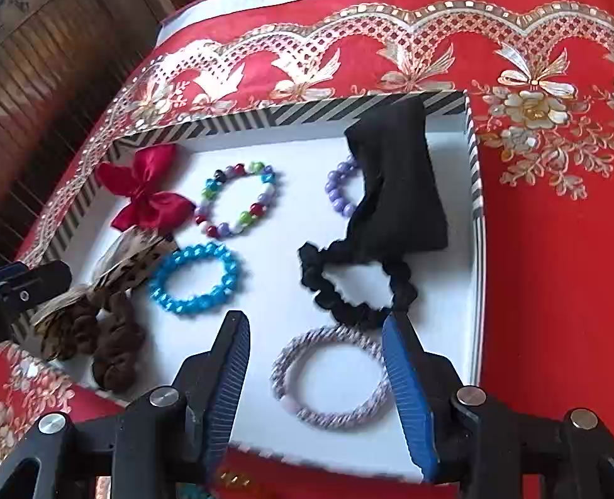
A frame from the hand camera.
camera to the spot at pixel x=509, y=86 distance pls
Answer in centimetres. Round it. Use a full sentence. The spot at pixel x=509, y=86 sits 27cm from the camera.
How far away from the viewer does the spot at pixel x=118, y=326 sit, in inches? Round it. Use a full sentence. The spot at pixel x=118, y=326 is at a depth of 9in.
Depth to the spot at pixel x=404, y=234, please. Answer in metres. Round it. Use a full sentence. Along the camera's viewing axis, the spot at pixel x=404, y=234 is 0.19m out.
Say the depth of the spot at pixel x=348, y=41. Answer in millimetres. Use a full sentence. Along the camera's viewing axis, the spot at pixel x=348, y=41 is 332mm out.
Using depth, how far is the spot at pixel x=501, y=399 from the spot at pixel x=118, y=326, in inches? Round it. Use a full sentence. The real-world distance between the spot at pixel x=501, y=399 and the spot at pixel x=118, y=326 is approximately 9in.
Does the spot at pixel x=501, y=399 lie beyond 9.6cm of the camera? Yes
